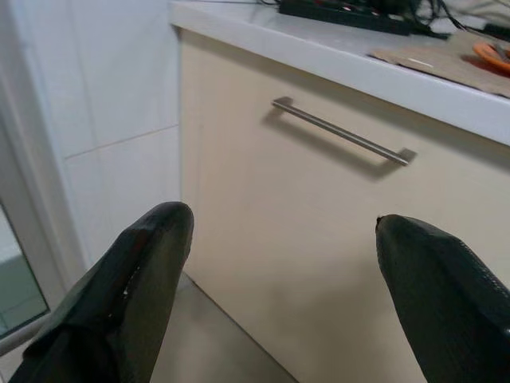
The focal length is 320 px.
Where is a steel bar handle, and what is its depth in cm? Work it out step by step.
Location: (343, 132)
Edge pixels: (277, 99), (410, 160)
Span in the image = √((410 - 277)² + (160 - 99)²) = 146 px
Real span ≈ 19.5 cm
Distance = focal length · real span / span in the image = 320 · 19.5 / 146 = 42.7 cm
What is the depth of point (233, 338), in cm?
87.1
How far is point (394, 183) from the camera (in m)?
0.398
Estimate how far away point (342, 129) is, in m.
0.398
